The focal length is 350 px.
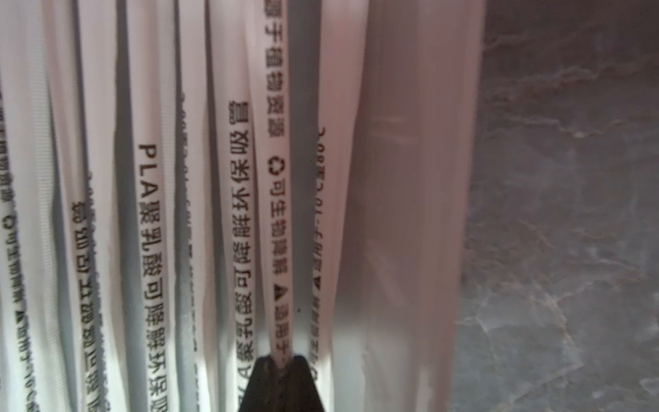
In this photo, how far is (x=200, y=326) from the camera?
11.4 centimetres

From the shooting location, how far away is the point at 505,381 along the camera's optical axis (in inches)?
5.32

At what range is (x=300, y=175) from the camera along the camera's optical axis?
0.366 feet

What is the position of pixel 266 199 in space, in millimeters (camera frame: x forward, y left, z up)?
(99, 19, 2)

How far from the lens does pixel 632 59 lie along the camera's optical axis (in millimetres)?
115

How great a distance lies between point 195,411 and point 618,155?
157 mm

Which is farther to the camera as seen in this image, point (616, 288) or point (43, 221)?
point (616, 288)

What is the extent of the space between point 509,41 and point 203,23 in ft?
0.293

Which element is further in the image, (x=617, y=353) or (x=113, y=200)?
(x=617, y=353)

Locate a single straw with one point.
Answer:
(274, 141)

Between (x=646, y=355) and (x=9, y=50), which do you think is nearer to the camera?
(x=9, y=50)

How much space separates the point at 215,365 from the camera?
118 mm

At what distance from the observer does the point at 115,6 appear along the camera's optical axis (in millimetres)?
87

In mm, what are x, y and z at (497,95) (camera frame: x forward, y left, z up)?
(113, -49, 32)

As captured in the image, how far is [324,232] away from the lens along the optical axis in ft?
0.376

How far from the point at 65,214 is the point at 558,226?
0.155m

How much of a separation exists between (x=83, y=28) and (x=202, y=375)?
0.106 metres

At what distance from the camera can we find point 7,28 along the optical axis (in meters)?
0.083
